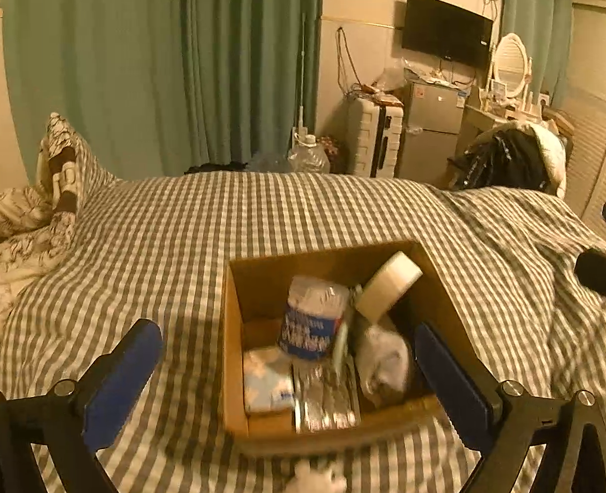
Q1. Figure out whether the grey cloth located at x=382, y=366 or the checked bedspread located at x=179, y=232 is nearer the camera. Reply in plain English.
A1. Looking at the checked bedspread located at x=179, y=232 and the grey cloth located at x=382, y=366, the camera sits closer to the grey cloth.

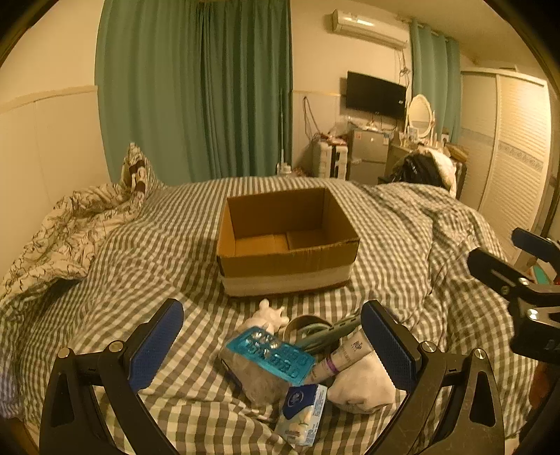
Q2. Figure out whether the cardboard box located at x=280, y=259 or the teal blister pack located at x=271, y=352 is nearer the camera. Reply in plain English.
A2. Looking at the teal blister pack located at x=271, y=352 and the cardboard box located at x=280, y=259, the camera sits closer to the teal blister pack.

